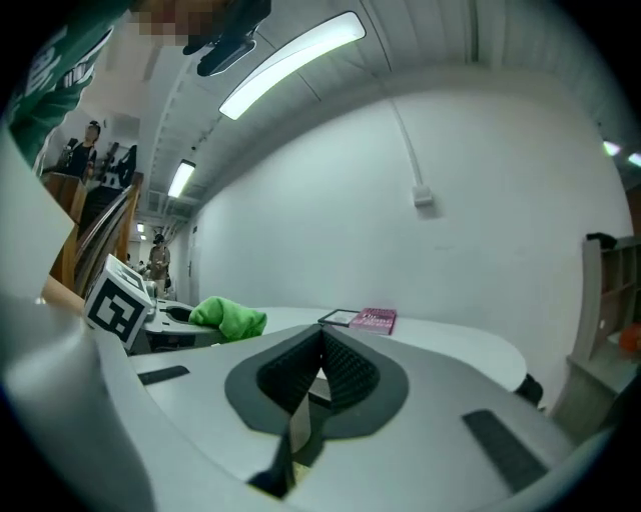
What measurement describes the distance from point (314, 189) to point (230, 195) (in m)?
1.221

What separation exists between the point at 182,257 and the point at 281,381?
408.9 cm

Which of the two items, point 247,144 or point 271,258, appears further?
point 247,144

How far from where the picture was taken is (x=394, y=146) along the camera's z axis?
2.236 ft

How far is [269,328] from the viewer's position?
0.578m

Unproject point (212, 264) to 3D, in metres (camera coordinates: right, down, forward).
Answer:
(-1.374, 0.122, 1.663)

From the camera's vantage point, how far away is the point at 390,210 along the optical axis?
26.95 inches

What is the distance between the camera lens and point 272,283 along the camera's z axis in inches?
41.23

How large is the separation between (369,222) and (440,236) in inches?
13.34

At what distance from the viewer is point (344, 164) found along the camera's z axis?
2.717 ft

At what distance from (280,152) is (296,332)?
1449 millimetres

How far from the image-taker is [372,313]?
623mm

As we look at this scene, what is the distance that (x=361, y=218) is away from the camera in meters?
0.757

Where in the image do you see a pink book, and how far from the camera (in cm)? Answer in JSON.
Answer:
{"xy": [375, 319], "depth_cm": 55.6}

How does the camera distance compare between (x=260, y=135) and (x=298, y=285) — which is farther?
(x=260, y=135)

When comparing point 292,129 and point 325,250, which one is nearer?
point 325,250

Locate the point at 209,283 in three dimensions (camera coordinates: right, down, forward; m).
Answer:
(-1.459, 0.374, 1.690)

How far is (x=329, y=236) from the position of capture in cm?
84.4
